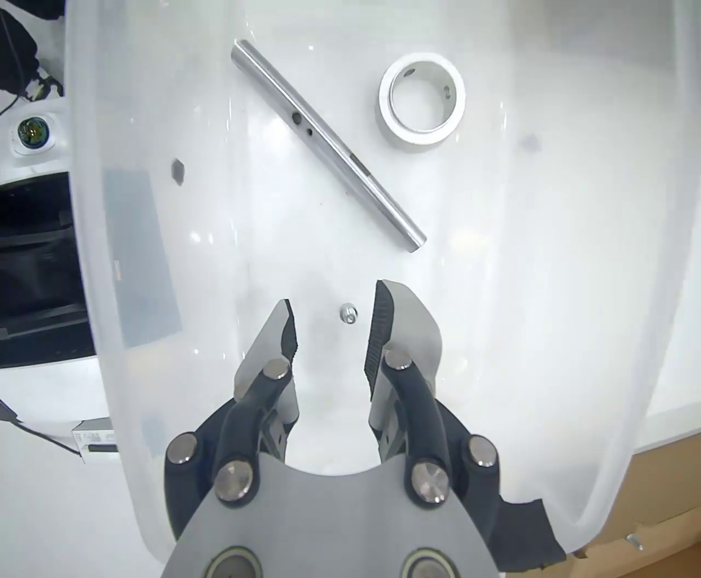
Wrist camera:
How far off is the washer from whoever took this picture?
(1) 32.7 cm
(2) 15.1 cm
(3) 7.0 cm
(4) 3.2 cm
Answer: 2
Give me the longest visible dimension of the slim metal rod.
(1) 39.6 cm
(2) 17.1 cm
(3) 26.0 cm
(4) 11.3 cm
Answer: 2
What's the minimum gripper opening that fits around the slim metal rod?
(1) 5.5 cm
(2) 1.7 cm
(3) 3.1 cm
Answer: 2
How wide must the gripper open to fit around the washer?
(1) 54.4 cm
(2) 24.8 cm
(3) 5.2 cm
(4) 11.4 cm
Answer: 3
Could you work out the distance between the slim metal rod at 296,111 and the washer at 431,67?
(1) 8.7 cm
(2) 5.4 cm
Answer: 1
